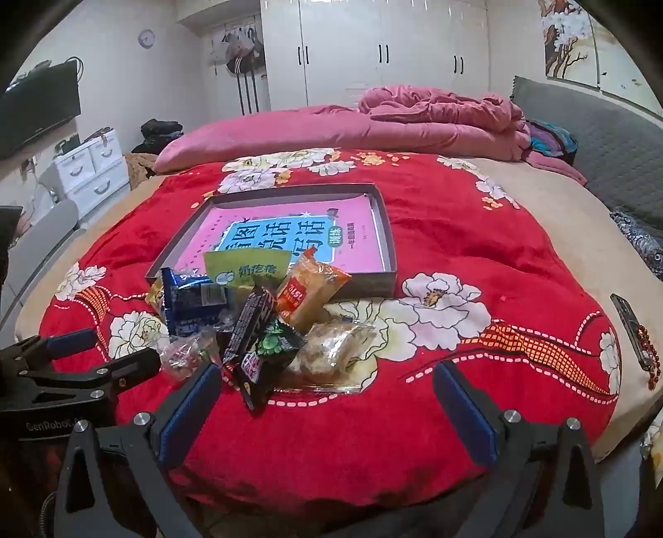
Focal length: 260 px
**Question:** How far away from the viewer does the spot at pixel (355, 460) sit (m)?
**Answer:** Depth: 0.149 meters.

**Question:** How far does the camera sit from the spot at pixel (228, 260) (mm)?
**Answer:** Around 220 millimeters.

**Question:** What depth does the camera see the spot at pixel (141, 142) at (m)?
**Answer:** 1.521 meters or so.

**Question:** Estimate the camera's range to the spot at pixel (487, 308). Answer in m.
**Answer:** Its depth is about 0.218 meters.

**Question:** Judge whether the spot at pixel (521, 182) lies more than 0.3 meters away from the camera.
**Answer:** yes

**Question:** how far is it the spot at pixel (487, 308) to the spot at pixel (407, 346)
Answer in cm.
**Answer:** Just about 9.6 centimeters.

